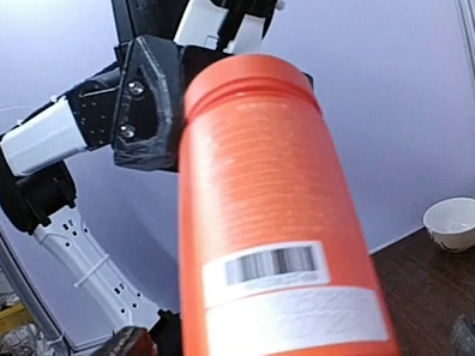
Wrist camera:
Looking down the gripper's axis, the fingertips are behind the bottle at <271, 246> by 0.4 inches.
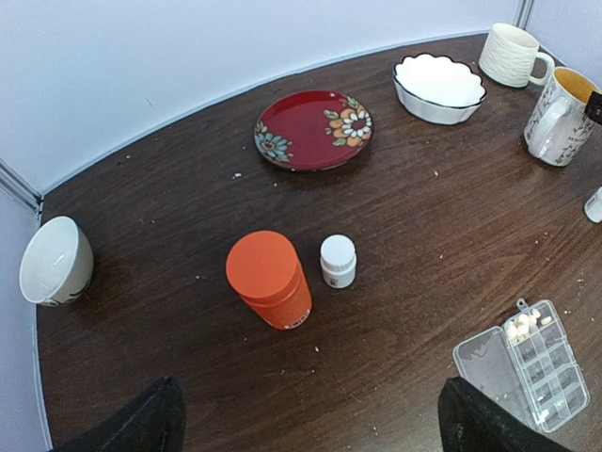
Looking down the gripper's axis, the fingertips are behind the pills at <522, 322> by 5.6 inches.
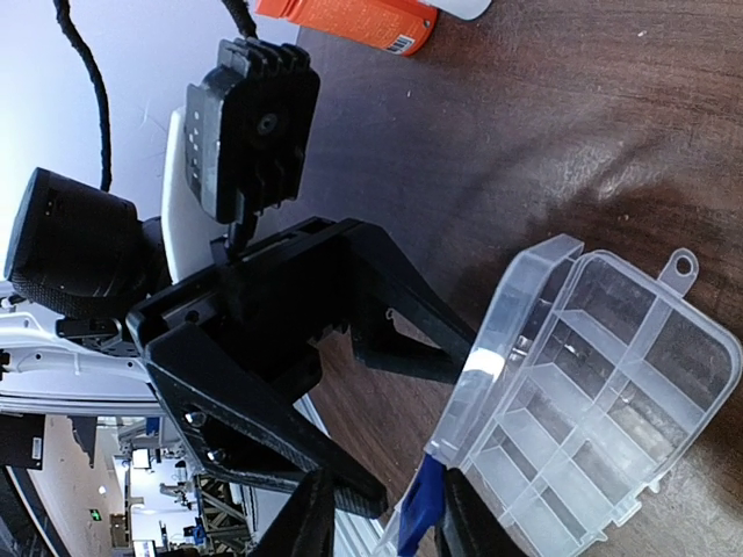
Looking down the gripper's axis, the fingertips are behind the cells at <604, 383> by 1.3 inches.
